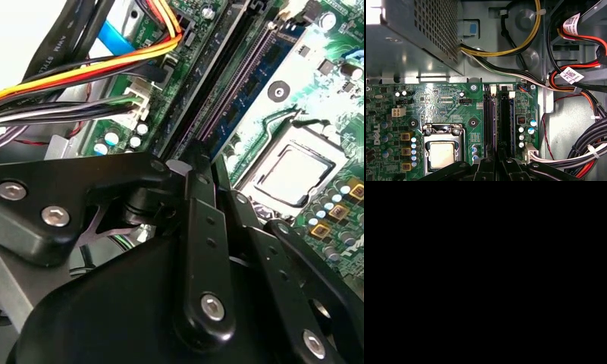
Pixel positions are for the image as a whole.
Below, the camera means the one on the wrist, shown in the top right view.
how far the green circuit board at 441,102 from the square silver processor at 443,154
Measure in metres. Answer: approx. 0.063 m
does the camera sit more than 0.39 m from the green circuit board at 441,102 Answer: no
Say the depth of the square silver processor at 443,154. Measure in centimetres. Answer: approx. 17.9 cm
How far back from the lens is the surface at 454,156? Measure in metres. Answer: approx. 0.179 m
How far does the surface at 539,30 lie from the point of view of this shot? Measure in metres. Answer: approx. 0.190 m
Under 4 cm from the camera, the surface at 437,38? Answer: no
